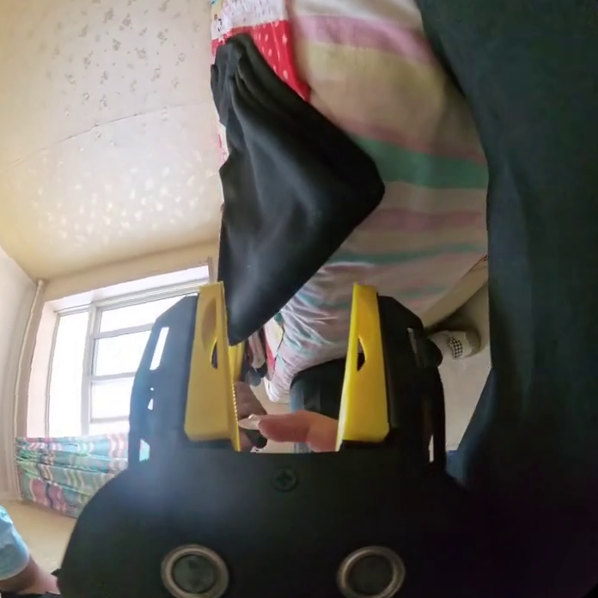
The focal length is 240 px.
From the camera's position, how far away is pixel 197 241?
7.209 ft

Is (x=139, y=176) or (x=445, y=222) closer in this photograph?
(x=445, y=222)

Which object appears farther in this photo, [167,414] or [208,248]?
[208,248]

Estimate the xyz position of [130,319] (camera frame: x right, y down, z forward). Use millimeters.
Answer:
(-1652, 209, 1990)

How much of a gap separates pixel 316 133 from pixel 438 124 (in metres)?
0.093

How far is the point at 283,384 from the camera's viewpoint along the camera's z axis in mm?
800

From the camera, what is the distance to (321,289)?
0.288 m

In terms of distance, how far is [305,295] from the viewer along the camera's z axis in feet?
0.989

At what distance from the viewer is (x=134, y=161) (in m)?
1.318

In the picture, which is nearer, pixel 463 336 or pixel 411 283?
pixel 411 283

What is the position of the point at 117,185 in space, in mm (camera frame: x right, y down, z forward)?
(-1411, -888, 1407)

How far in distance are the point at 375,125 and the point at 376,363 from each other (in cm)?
16.1

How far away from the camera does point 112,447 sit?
111.2 centimetres

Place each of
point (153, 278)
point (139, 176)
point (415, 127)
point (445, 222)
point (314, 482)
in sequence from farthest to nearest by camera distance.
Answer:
point (153, 278), point (139, 176), point (445, 222), point (415, 127), point (314, 482)

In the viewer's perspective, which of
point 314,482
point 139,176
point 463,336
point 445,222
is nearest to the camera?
point 314,482

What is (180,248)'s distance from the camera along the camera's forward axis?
7.196ft

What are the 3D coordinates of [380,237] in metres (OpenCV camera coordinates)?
(0.081, -0.060, 0.226)

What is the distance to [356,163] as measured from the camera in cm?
15.4

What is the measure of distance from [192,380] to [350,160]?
168 millimetres

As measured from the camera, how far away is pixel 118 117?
1006mm

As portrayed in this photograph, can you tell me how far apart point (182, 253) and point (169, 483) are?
2.456m

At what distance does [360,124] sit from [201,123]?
5.624 feet

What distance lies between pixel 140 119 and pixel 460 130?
184.5 centimetres
